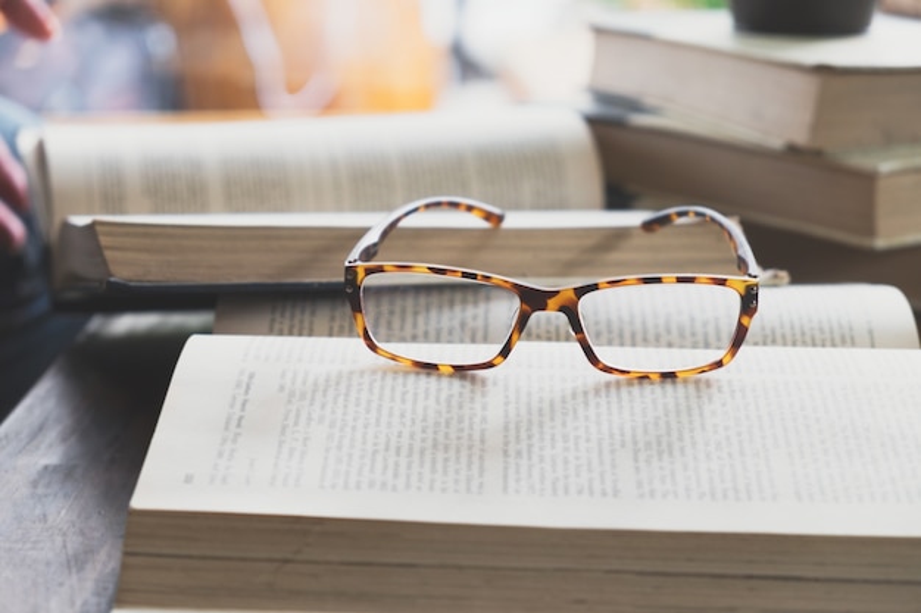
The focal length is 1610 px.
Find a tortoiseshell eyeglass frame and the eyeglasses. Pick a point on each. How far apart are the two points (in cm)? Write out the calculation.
Tortoiseshell eyeglass frame: pixel (552, 296), depth ≈ 52.8 cm
Eyeglasses: pixel (590, 310), depth ≈ 56.5 cm
Gap in the image plane ≈ 1.6 cm
Depth gap = 56.5 - 52.8 = 3.7 cm
Distance = sqrt(gap in the image plane^2 + depth gap^2) = sqrt(1.6^2 + 3.7^2) = 4.0 cm
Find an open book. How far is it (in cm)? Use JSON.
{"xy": [280, 178], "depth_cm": 64.3}
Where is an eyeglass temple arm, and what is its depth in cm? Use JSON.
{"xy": [417, 208], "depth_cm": 59.0}
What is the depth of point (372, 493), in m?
0.466
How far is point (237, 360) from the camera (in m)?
0.512
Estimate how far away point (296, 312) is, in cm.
57.0
